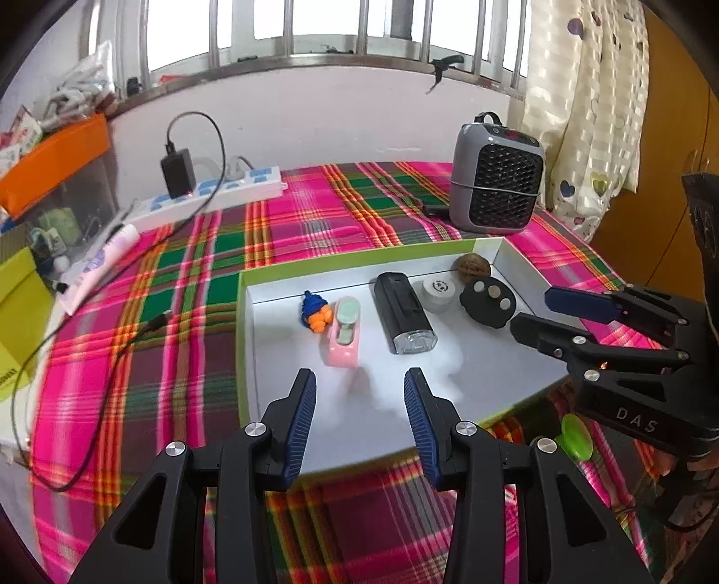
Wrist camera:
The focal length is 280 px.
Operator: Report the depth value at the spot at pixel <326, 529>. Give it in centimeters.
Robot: 10.9 centimeters.
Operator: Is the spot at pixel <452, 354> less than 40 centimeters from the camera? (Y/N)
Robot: Y.
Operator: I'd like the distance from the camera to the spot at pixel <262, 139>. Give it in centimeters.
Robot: 43.3 centimeters.
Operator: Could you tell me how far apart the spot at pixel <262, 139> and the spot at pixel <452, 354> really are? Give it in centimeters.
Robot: 49.5 centimeters.
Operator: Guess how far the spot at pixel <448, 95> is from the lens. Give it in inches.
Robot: 17.9 inches.
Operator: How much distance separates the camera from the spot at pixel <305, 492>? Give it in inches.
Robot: 4.8 inches.
